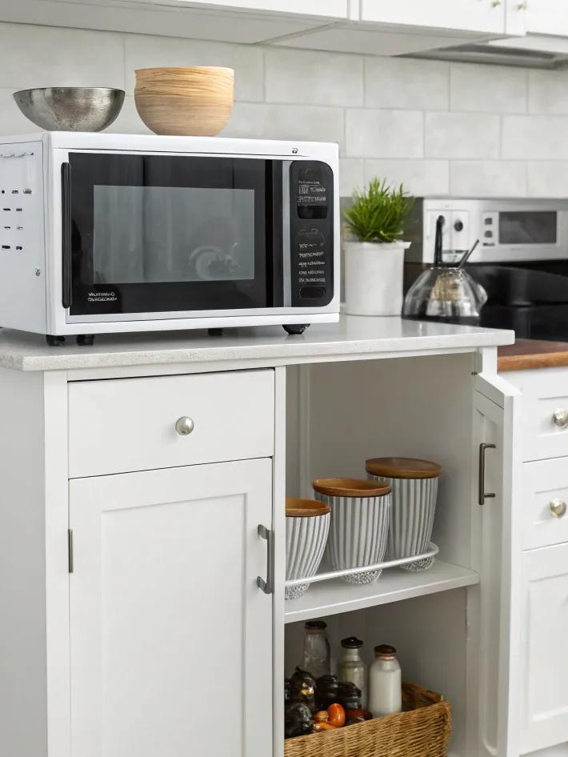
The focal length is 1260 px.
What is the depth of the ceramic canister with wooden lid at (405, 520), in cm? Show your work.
Edge pixels: (405, 457), (405, 570)
Physical span ≈ 21.0 cm
Span in the image = 570 − 457 = 113 px
Depth = focal length × physical span / span in the image = 1260 × 21.0 / 113 = 234.2 cm
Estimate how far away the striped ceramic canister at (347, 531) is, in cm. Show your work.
Edge pixels: (352, 478), (352, 583)
Physical span ≈ 18.9 cm
Span in the image = 583 − 478 = 105 px
Depth = focal length × physical span / span in the image = 1260 × 18.9 / 105 = 226.8 cm
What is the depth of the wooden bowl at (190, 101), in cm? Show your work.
Edge pixels: (134, 100), (234, 100)
Physical span ≈ 16.3 cm
Span in the image = 234 − 134 = 100 px
Depth = focal length × physical span / span in the image = 1260 × 16.3 / 100 = 205.4 cm
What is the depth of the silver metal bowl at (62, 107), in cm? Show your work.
Edge pixels: (14, 101), (124, 101)
Physical span ≈ 17.8 cm
Span in the image = 124 − 14 = 110 px
Depth = focal length × physical span / span in the image = 1260 × 17.8 / 110 = 203.9 cm
